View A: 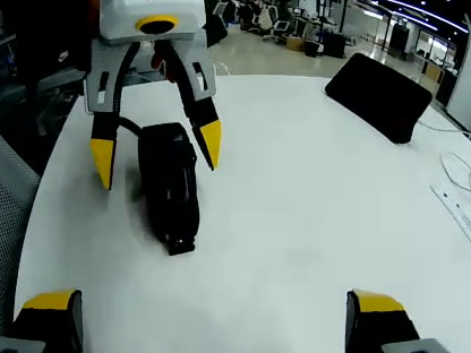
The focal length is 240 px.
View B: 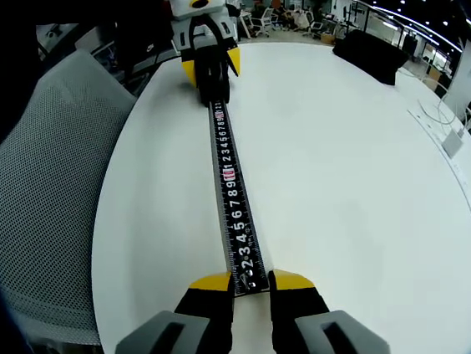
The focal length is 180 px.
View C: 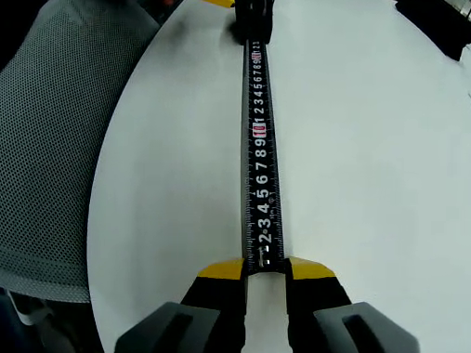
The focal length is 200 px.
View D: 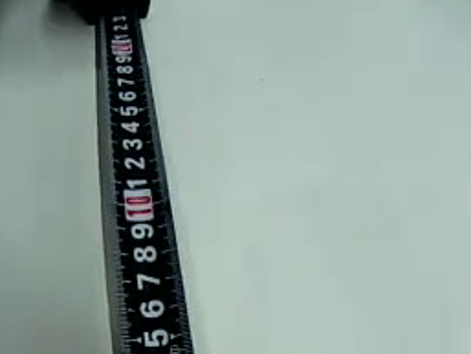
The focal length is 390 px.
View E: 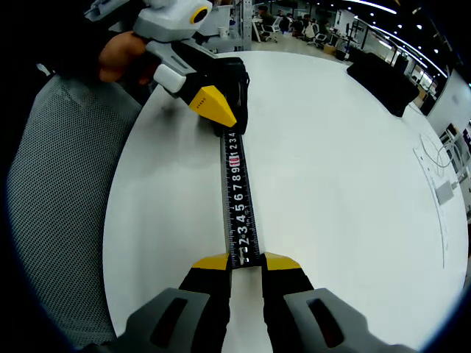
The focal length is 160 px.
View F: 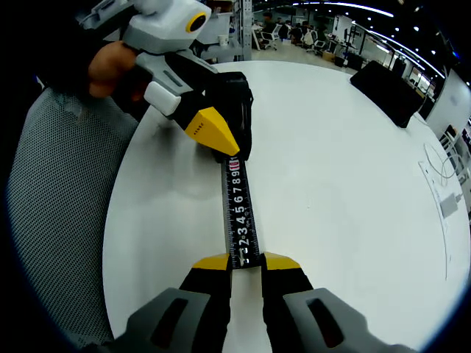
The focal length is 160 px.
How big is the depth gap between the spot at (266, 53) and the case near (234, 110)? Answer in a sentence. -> The spot at (266, 53) is farther by 260.7 cm.
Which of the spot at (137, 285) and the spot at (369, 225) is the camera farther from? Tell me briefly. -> The spot at (369, 225), by depth.
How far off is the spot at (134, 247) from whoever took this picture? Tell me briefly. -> 12.6 cm from the camera.
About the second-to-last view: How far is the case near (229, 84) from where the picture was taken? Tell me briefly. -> Somewhere near 14.1 cm.
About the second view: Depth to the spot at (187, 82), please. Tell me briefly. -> Roughly 32.6 cm from the viewpoint.
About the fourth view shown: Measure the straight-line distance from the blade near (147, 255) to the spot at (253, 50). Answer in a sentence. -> The distance is about 14.2 cm.
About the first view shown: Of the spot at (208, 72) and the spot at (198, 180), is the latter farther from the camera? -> yes
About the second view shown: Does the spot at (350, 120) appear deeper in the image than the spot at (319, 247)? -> yes
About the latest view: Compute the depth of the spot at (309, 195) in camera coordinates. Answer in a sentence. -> The camera is 15.3 cm from the spot at (309, 195).
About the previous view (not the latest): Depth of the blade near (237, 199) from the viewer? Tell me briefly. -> Roughly 13.6 cm.
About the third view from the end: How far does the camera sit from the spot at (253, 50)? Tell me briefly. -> Around 21.9 cm.
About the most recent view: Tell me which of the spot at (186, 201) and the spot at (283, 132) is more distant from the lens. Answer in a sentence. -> I think the spot at (283, 132).
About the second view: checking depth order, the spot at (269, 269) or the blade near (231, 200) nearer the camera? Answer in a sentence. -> It's the spot at (269, 269).
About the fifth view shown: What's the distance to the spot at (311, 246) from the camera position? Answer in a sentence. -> The depth is 12.7 cm.
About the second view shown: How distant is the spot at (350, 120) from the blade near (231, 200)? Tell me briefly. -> Around 21.1 cm.
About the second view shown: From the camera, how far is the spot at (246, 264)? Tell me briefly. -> Somewhere near 11.8 cm.
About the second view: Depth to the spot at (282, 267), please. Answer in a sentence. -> The camera is 12.2 cm from the spot at (282, 267).
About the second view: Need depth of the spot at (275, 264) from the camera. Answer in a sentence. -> Its depth is about 12.4 cm.
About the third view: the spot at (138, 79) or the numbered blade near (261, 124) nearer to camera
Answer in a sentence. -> The numbered blade near (261, 124) is in front.
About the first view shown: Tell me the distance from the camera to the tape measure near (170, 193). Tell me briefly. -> 17.8 cm from the camera.
